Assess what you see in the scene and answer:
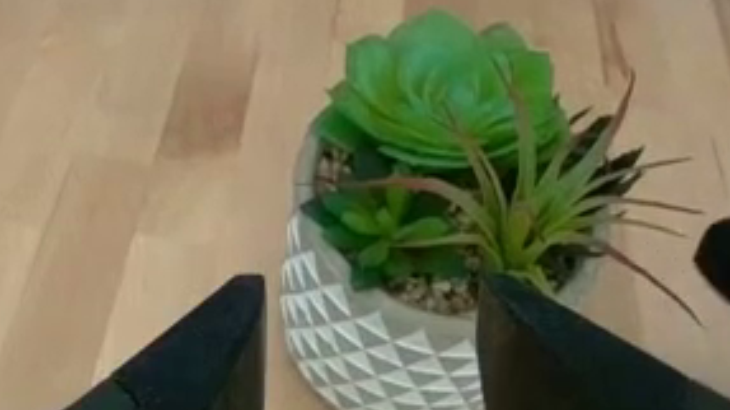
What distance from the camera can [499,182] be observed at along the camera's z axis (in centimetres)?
30.8

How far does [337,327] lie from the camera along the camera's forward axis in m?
0.339

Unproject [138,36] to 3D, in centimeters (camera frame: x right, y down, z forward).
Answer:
(-15.2, -11.2, 53.4)

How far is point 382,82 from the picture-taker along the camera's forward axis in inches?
13.09

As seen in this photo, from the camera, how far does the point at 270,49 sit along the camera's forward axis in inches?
21.53

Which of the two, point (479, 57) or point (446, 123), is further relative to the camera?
point (479, 57)

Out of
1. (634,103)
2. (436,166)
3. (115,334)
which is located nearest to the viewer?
(436,166)

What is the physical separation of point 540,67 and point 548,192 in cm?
6.4

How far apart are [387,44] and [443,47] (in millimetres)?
23

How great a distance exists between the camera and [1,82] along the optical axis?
0.494m

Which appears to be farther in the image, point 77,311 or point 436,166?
point 77,311

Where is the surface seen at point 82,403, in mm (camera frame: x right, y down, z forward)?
(-24, 17, 69)

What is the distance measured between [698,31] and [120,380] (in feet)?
2.071

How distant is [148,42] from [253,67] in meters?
0.072

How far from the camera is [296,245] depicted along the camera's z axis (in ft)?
1.113

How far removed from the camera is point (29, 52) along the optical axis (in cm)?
51.1

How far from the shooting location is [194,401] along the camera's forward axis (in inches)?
2.74

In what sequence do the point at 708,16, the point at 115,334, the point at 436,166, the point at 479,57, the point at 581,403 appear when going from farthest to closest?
the point at 708,16 > the point at 115,334 > the point at 479,57 > the point at 436,166 > the point at 581,403

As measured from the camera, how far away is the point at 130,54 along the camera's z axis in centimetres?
52.4

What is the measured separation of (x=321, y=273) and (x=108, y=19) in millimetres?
307

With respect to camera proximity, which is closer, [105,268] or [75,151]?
[105,268]

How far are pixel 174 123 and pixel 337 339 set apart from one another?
0.701 feet

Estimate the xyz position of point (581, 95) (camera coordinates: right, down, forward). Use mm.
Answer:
(145, -75, 569)
